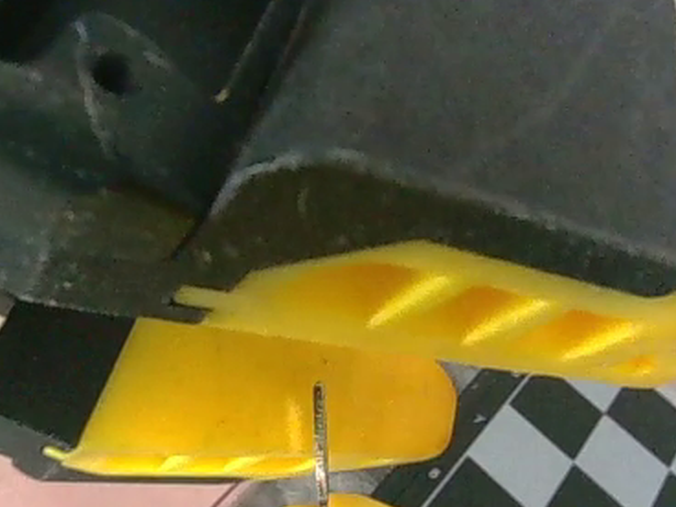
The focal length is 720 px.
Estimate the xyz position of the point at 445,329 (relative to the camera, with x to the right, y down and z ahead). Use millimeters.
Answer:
(10, 7, 65)

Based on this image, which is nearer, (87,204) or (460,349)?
(87,204)

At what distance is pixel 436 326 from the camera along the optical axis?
64mm

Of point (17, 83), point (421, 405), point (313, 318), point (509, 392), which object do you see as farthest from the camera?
point (509, 392)

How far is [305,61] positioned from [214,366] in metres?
0.07

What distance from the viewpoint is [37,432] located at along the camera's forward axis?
92 mm

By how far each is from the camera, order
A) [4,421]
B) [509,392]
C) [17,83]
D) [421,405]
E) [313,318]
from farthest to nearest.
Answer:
1. [509,392]
2. [421,405]
3. [4,421]
4. [313,318]
5. [17,83]

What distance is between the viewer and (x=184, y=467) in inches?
4.24

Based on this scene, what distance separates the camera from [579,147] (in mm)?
56

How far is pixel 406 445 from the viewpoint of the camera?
0.12 meters

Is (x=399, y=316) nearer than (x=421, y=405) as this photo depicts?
Yes

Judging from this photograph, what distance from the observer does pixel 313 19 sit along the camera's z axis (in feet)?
0.17

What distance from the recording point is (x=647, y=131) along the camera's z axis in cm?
6.2

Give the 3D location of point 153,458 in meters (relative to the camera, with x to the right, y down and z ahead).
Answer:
(-0.027, 0.030, 0.103)

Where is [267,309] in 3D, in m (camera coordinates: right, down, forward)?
(-0.006, 0.004, 0.057)

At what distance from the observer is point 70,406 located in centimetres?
9.5

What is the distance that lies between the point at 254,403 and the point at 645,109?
0.07 m

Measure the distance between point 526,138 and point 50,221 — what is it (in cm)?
3.3

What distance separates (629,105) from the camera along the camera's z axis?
0.202ft

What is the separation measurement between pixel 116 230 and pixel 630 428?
1.211 feet

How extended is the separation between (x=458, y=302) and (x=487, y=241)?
1.3 centimetres

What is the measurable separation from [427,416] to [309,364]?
1.02 inches

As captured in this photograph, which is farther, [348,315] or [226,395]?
[226,395]
